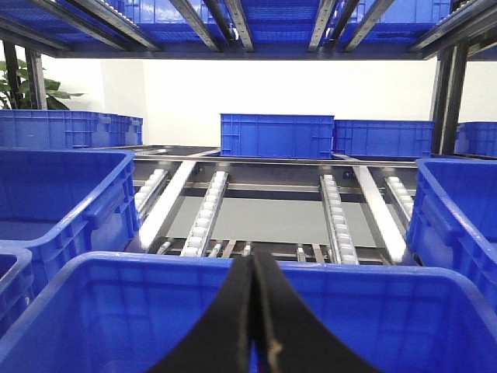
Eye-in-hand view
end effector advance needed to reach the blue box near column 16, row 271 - 10.0 in
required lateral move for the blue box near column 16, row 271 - Left
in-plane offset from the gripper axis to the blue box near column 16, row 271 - Left by 9.9 in / down by 6.7 in
